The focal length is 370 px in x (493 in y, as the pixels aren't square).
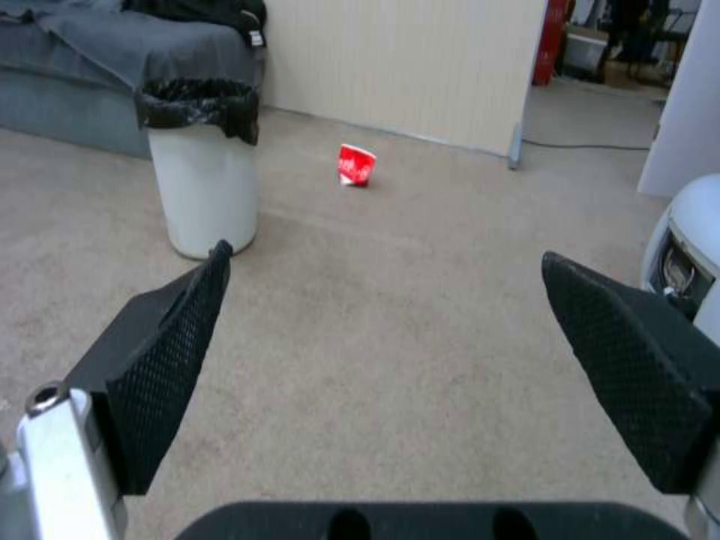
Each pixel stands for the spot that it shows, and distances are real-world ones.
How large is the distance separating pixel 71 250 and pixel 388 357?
2.328ft

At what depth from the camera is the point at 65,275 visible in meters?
0.725

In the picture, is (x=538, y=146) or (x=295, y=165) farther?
(x=538, y=146)

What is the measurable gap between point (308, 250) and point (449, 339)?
366mm

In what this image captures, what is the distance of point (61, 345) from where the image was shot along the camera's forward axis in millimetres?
588

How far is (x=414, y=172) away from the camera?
132.1cm

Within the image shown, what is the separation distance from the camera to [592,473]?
1.622ft

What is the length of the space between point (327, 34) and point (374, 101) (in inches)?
12.07

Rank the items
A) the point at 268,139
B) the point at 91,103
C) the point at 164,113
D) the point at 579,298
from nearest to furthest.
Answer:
the point at 579,298
the point at 164,113
the point at 91,103
the point at 268,139

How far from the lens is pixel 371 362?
0.614 m

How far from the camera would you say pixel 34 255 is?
2.514ft

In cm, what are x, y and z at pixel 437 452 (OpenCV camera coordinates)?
(10.5, 18.6, 49.7)

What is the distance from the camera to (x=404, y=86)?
1.615 meters

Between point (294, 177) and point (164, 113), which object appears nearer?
point (164, 113)

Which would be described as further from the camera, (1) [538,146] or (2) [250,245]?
(1) [538,146]

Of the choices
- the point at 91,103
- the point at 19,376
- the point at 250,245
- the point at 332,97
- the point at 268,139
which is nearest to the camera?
the point at 19,376

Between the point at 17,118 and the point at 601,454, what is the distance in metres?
1.815

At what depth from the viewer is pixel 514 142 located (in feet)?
4.913

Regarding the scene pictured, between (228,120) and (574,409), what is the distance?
2.321 feet

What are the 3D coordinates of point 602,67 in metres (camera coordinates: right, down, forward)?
(2.524, -1.589, 3.761)

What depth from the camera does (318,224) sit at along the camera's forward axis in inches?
37.79

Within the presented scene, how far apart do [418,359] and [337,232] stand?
39.8 cm

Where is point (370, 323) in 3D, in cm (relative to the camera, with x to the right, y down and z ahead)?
(1.8, 7.4, 68.8)
